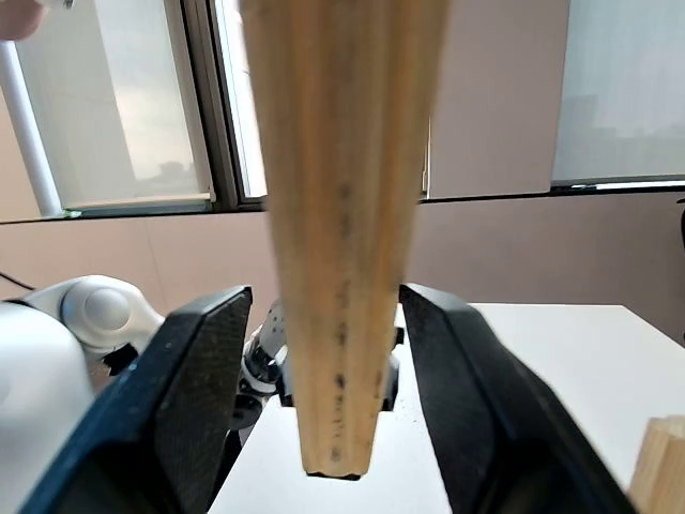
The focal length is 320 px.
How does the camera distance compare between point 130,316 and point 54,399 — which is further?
point 130,316

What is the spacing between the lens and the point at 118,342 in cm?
29.3

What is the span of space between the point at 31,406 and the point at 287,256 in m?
0.246

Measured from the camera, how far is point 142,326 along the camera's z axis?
1.020 feet

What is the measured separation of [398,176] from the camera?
82 millimetres

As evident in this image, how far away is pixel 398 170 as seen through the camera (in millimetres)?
82

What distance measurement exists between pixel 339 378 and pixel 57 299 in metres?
0.285

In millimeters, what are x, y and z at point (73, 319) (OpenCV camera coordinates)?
(-217, 37, 270)

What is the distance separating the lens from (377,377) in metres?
0.115

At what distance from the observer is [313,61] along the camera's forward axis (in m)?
0.068

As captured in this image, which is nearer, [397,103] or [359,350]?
[397,103]

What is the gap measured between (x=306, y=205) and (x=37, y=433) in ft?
0.881

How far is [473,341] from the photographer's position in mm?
64

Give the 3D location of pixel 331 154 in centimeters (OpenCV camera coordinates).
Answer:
(-0.1, -2.9, 7.7)

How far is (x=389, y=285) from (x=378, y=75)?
5.4 centimetres

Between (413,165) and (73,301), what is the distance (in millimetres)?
310

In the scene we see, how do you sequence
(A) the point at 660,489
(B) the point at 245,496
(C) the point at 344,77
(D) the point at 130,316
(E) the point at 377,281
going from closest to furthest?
(C) the point at 344,77 < (E) the point at 377,281 < (A) the point at 660,489 < (D) the point at 130,316 < (B) the point at 245,496

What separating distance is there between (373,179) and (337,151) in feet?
0.036

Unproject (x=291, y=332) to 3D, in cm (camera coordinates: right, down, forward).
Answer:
(-1.4, 1.9, 10.7)

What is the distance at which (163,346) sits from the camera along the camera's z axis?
6.6 centimetres

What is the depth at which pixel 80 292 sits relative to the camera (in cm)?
27.8

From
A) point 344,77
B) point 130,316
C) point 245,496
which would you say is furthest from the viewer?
point 245,496

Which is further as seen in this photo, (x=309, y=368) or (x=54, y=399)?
(x=54, y=399)
